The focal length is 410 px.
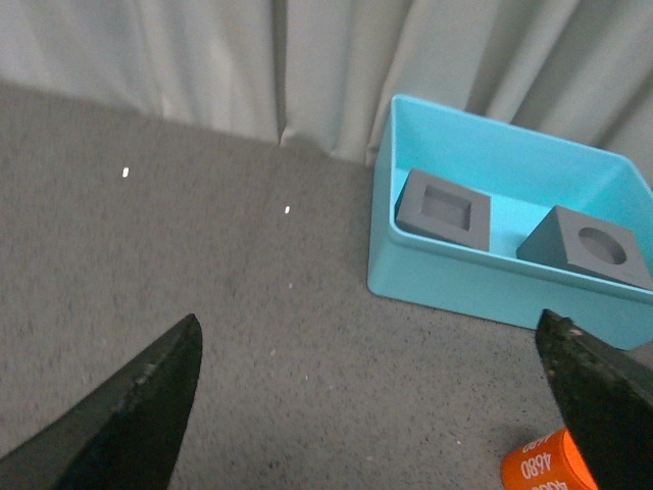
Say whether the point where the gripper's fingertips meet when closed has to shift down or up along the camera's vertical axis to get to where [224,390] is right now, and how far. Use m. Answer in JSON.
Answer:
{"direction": "down", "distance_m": 0.092}

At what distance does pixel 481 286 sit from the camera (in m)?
0.37

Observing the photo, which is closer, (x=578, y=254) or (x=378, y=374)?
(x=378, y=374)

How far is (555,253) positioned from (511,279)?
90mm

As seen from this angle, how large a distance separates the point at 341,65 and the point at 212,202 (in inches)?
8.49

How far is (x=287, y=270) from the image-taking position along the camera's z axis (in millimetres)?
417

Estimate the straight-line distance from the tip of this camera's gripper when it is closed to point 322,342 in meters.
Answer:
0.28

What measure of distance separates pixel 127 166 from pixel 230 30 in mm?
195

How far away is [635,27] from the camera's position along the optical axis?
0.42 metres

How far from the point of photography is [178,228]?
16.67 inches

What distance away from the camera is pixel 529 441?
346mm

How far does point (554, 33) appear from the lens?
422mm

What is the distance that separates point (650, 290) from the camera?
383 millimetres

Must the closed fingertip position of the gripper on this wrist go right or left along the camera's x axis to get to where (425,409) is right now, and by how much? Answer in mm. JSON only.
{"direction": "right", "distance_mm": 75}

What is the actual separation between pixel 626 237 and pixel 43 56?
28.16 inches

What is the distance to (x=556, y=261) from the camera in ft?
1.33

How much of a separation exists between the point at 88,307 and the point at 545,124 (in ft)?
1.84

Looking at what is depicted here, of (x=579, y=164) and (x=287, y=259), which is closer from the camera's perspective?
(x=287, y=259)

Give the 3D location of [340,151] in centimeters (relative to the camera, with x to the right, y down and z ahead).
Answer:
(2.0, -13.8, 56.4)

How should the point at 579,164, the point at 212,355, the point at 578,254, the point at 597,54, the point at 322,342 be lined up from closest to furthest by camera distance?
1. the point at 212,355
2. the point at 322,342
3. the point at 578,254
4. the point at 597,54
5. the point at 579,164

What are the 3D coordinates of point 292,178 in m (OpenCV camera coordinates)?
(-0.043, -0.092, 0.516)

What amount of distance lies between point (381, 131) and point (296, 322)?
28.6 cm

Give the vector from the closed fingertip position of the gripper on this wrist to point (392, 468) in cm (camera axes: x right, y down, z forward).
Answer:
(4.0, 14.7, 20.7)

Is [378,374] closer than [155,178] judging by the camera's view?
Yes

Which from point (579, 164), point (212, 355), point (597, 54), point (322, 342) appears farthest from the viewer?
point (579, 164)

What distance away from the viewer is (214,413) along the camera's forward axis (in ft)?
1.01

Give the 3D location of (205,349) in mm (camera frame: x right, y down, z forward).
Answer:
(-101, 83, 341)
